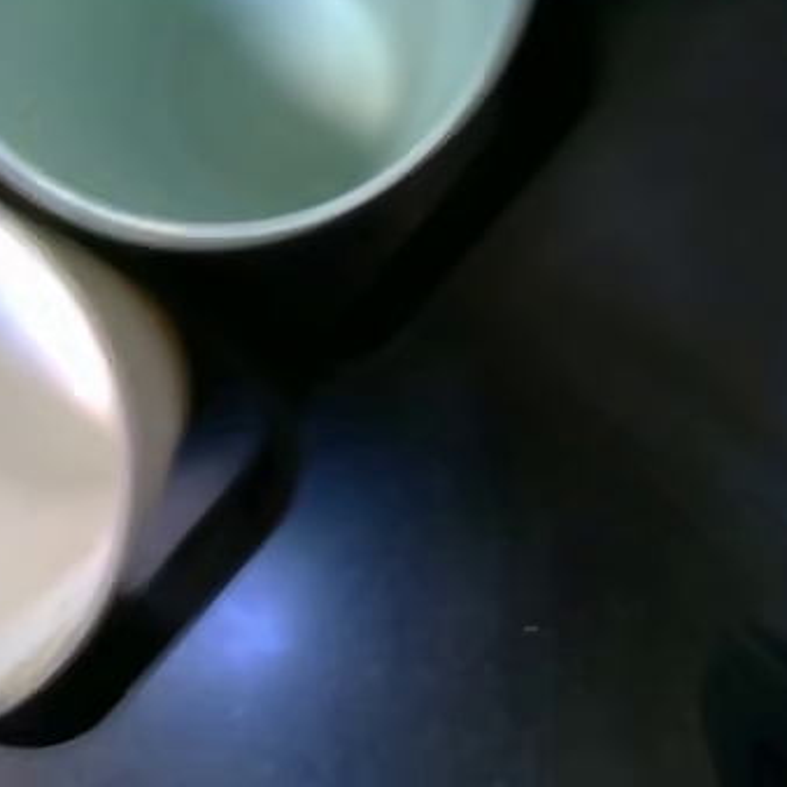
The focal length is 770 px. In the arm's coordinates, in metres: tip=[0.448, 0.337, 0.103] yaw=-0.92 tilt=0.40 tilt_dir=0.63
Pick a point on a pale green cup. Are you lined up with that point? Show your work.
Pale green cup: pixel (220, 66)
Spot straight below the gripper: (333, 494)
Offset right in the picture ≈ -0.026 m
Offset up in the picture ≈ 0.093 m
Picture right, in the arm's axes = (cos(yaw), sin(yaw)) = (cos(-0.92), sin(-0.92)) = (0.606, -0.796)
Picture up, in the arm's axes = (-sin(yaw), cos(yaw)) = (0.796, 0.606)
Move = offset right · picture right + offset up · picture up = -0.026 · (0.606, -0.796) + 0.093 · (0.796, 0.606) = (0.058, 0.077) m
Goal = tip + move = (0.448, 0.337) + (0.058, 0.077) = (0.506, 0.414) m
Distance to move = √(0.058² + 0.077²) = 0.096 m
Lined up (within 0.02 m)? 0.096 ≥ 0.02, so no
